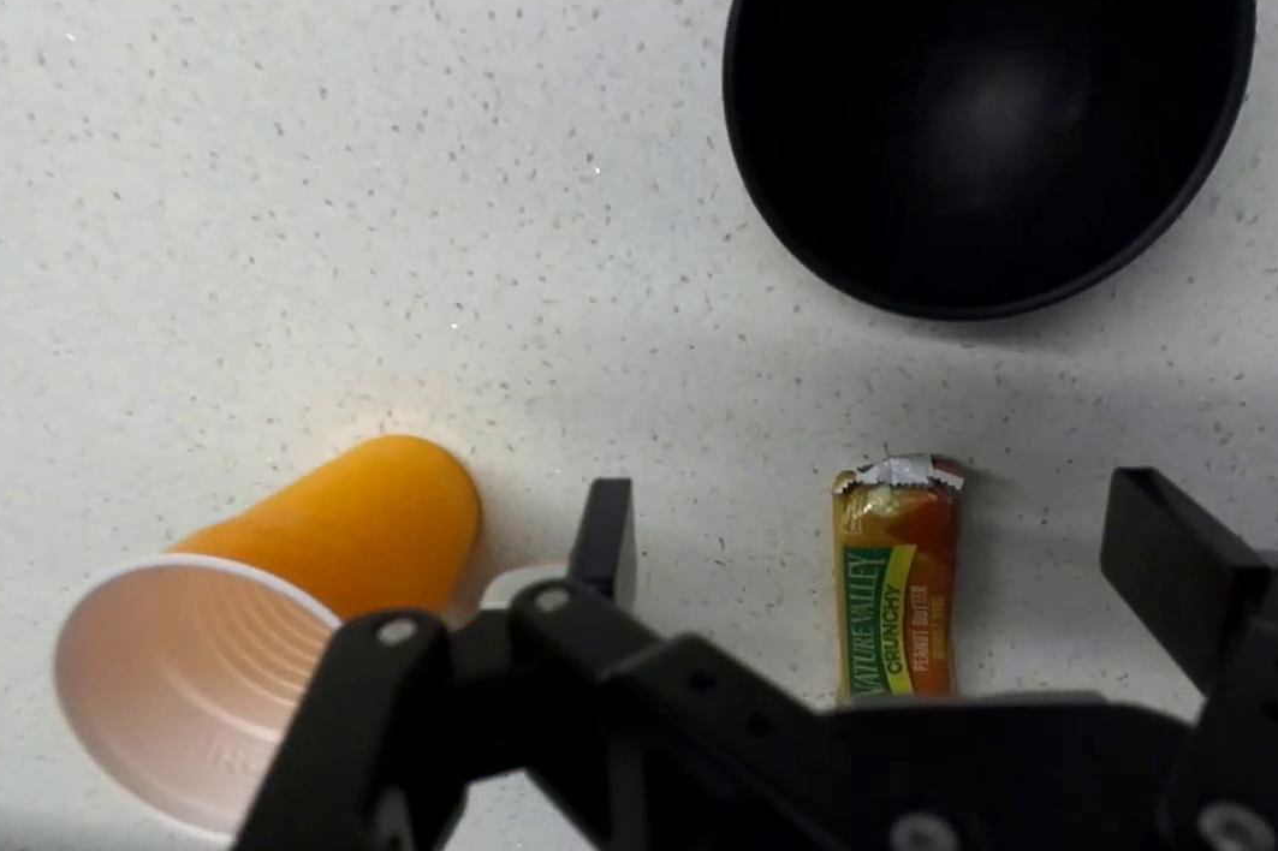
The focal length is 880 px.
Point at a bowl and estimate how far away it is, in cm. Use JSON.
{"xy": [985, 142], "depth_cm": 26.5}
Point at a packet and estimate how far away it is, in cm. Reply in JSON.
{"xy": [897, 587], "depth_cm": 29.9}
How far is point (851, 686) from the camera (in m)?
0.318
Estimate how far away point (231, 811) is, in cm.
25.3
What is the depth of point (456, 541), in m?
0.305
